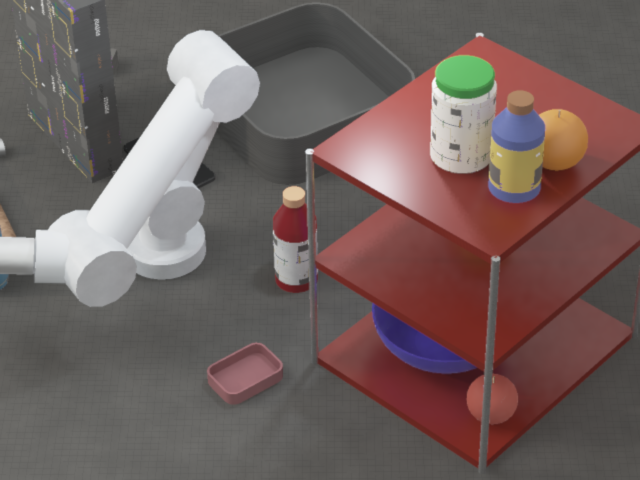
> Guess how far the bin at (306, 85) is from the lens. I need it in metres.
Around 2.92 m
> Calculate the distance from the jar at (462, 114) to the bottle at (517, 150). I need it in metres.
Around 0.08 m
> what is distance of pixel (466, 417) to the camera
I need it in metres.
Around 2.37 m
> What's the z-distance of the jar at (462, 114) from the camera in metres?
Around 2.12 m
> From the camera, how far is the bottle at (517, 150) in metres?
Around 2.09 m
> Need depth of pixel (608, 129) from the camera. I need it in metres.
Around 2.25 m
